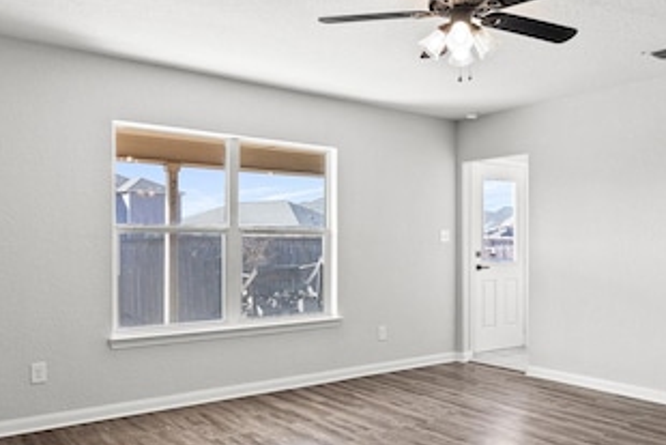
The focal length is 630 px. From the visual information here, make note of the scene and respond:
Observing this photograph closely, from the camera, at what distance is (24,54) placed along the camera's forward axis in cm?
446

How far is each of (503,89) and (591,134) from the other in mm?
860

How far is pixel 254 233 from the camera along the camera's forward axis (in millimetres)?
5442

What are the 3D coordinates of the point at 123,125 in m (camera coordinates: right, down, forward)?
(-1.49, -0.69, 4.88)

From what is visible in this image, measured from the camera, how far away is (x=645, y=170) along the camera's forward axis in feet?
15.7

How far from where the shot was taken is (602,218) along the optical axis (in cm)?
511

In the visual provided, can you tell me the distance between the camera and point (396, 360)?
6.06 metres

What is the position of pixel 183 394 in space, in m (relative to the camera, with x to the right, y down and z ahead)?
(-1.11, 1.32, 4.92)

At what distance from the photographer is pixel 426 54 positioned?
3.27m

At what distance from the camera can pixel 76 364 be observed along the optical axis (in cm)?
454

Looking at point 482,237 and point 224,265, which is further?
point 482,237

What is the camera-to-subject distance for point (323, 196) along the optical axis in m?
5.86

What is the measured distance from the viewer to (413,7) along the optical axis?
3.57 m

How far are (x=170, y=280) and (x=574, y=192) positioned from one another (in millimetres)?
3459

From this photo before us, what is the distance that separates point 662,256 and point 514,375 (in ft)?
5.84

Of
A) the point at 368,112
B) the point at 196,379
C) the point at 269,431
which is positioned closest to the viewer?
the point at 269,431

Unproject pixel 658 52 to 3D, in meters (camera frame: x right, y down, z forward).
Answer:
(2.23, -1.16, 4.11)

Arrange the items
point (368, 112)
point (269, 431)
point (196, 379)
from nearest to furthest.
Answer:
1. point (269, 431)
2. point (196, 379)
3. point (368, 112)

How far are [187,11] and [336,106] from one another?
2.22 m

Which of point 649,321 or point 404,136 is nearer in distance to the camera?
point 649,321

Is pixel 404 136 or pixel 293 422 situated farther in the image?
pixel 404 136

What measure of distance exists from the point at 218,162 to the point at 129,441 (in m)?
2.26

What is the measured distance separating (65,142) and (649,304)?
4461 millimetres
